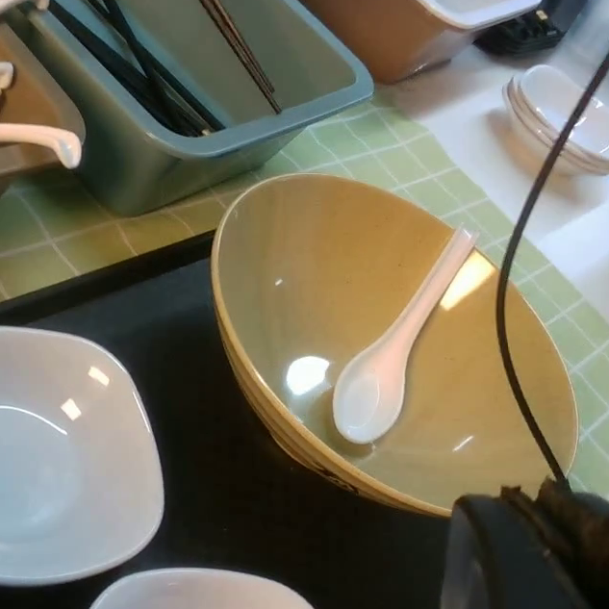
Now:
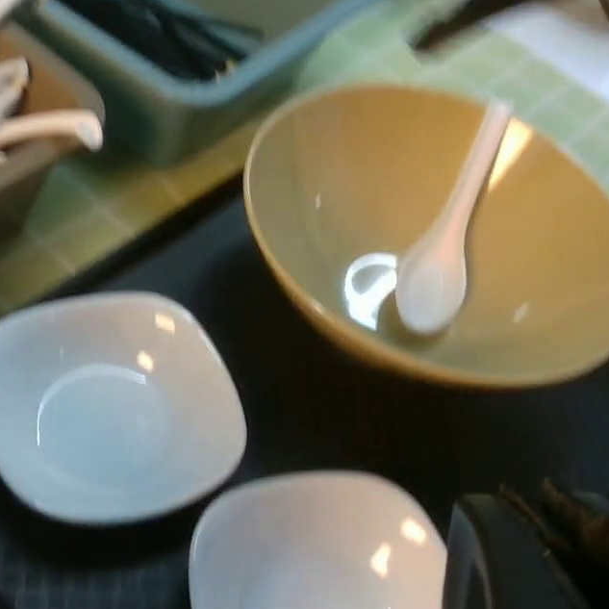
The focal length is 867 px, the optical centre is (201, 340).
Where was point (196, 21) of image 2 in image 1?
[179, 83]
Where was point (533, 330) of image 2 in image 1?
[464, 463]
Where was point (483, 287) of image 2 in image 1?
[418, 409]
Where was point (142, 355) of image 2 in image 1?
[68, 404]
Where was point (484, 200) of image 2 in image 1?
[433, 322]
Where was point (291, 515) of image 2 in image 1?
out of view
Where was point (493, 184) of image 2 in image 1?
[445, 307]
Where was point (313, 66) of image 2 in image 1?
[284, 155]
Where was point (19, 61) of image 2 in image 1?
[5, 65]
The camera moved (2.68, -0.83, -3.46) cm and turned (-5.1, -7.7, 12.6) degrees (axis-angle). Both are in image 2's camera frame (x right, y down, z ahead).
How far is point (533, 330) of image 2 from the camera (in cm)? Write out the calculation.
Same point in image 1: (464, 463)
Lens distortion: small
With the camera's turn undone = (464, 463) rotated by (5.1, 7.7, -12.6) degrees = (608, 314)
Parallax in x = 608 − 533 = 75 px
Pixels from centre = 608 − 201 = 407 px
Depth = (focal length × move right − pixels from centre × move ahead) / parallax = (867 × 2.68 − 407 × (-3.46)) / 75 = (2323.56 − (-1408.22)) / 75 = 3731.78 / 75 = 49.8 cm
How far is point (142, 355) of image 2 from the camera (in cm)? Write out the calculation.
Same point in image 1: (68, 404)
Lens distortion: small
With the camera's turn undone = (68, 404) rotated by (5.1, 7.7, -12.6) degrees = (193, 341)
Parallax in x = 193 − 142 = 51 px
Pixels from centre = 193 − 201 = -8 px
Depth = (focal length × move right − pixels from centre × move ahead) / parallax = (867 × 2.68 − (-8) × (-3.46)) / 51 = (2323.56 − 27.68) / 51 = 2295.88 / 51 = 45.0 cm
